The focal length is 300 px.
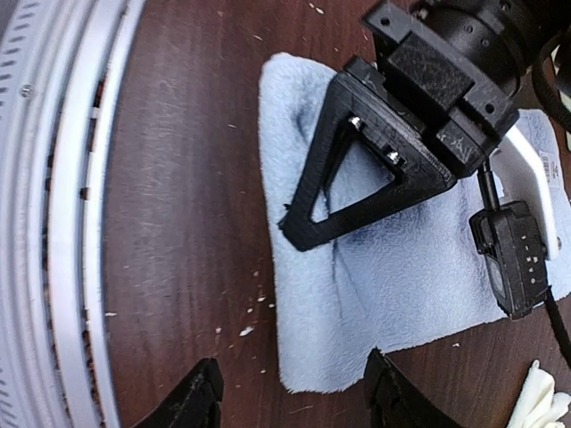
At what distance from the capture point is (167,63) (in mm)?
166

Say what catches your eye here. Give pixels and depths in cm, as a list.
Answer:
- blue towel (402, 267): 17.2 cm

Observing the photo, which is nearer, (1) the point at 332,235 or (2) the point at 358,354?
(1) the point at 332,235

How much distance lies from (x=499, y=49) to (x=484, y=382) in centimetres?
25.4

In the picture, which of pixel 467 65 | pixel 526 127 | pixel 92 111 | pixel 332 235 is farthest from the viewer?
pixel 526 127

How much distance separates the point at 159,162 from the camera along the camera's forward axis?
164 millimetres

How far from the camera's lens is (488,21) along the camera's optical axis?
91mm

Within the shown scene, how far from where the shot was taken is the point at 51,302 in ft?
0.487

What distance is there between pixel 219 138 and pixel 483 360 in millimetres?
265

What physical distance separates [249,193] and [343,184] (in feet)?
0.174

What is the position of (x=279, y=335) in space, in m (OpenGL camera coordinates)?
(-0.005, -0.065, -0.150)

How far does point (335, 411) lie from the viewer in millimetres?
176

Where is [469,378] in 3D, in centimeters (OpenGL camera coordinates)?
(15.0, -13.8, -19.5)

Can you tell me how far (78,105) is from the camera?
15.5cm

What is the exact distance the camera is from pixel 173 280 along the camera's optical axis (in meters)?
0.163

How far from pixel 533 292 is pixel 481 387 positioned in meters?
0.166

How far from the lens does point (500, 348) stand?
201 millimetres
